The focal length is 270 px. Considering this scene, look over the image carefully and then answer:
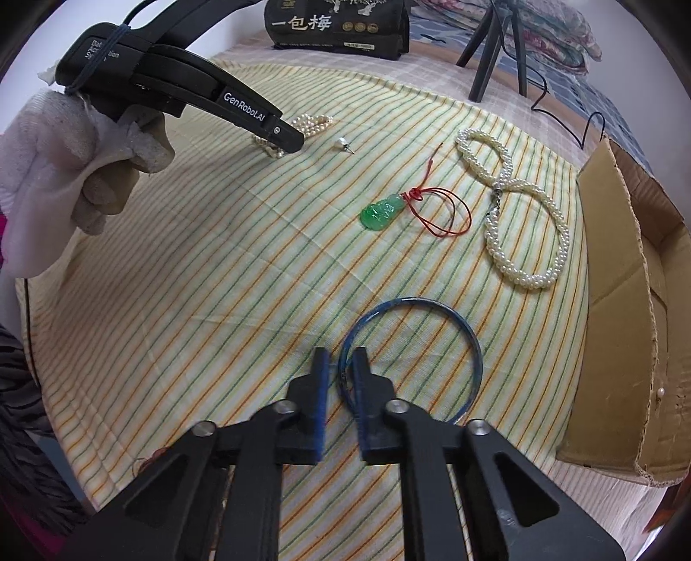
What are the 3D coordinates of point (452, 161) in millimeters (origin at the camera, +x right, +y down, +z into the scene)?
(84, -94, 170)

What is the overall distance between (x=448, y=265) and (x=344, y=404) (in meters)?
0.090

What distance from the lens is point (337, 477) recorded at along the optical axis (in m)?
0.100

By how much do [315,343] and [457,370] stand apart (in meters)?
0.070

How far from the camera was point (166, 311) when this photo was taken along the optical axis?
0.443 ft

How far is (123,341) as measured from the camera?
128mm

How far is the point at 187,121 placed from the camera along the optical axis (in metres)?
0.215

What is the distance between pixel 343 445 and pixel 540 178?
24.2 cm

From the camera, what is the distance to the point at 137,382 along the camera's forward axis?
11.8 cm

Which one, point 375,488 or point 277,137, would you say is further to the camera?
point 277,137

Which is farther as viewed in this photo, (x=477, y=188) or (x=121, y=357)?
(x=477, y=188)

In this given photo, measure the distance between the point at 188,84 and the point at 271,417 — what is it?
0.125 meters

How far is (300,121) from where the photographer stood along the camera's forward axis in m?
0.196

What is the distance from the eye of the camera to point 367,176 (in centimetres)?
16.4

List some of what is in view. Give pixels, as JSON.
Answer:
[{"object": "blue bangle", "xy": [432, 304]}, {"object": "open cardboard box", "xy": [622, 276]}]

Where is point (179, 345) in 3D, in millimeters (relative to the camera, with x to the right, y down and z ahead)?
(-90, 33, 127)

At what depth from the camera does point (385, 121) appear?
19.1 cm

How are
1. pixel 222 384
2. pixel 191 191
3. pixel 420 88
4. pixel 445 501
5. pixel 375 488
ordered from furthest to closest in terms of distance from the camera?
pixel 420 88, pixel 191 191, pixel 222 384, pixel 375 488, pixel 445 501
